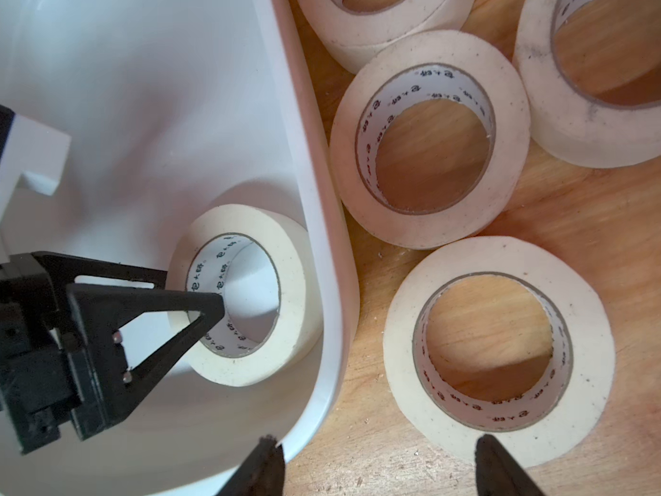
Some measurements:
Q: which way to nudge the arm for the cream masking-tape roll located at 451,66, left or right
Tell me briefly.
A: The cream masking-tape roll located at 451,66? right.
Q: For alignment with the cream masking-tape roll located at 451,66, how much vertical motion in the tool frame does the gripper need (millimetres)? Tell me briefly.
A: Target offset 104 mm up.
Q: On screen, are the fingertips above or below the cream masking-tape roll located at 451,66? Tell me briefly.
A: In the image, the fingertips are below the cream masking-tape roll located at 451,66.
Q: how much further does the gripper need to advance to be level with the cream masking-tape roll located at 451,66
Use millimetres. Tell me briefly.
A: About 148 mm, forward only.
